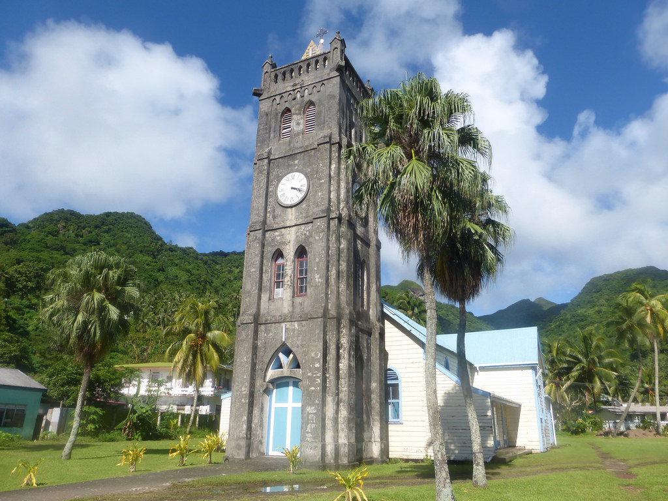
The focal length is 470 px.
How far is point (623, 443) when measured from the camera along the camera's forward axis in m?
31.1

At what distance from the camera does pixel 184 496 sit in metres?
11.5

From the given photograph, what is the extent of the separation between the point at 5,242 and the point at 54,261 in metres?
10.2

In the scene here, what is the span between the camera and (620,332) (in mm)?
42438

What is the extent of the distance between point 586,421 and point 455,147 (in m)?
42.6

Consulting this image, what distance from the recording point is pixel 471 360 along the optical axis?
2650 centimetres

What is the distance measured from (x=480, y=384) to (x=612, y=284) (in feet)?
215

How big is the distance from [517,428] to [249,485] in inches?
660

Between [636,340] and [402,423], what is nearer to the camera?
[402,423]

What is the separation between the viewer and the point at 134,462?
51.0ft

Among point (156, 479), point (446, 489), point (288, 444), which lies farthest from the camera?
point (288, 444)

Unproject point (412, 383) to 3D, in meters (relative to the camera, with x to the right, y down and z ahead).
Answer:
(3.54, 5.98, 21.36)

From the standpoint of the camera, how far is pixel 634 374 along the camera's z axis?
60.0 metres

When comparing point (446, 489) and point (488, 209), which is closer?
point (446, 489)

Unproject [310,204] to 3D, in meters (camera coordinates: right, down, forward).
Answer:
(-1.03, -2.05, 21.16)

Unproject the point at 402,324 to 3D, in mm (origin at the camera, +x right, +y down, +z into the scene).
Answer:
(3175, 3448, 22078)

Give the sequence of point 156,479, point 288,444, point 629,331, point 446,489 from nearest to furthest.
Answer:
point 446,489, point 156,479, point 288,444, point 629,331

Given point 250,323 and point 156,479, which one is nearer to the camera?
point 156,479

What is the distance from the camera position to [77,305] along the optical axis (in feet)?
64.4

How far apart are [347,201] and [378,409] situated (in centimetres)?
911

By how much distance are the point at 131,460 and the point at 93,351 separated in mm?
6148

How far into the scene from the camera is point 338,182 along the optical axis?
2109 centimetres

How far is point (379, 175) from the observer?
13.2m
